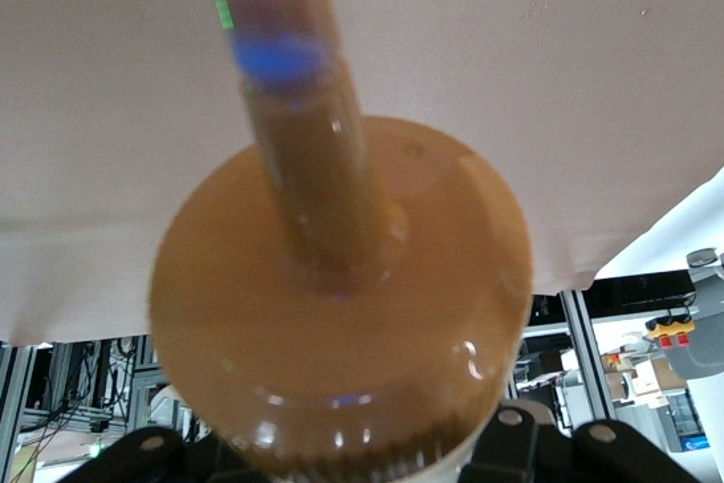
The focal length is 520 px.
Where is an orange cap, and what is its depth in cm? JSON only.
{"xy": [346, 315], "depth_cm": 9.7}
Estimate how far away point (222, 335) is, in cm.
9.5
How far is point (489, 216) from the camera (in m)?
0.11
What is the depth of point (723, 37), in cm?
46.9
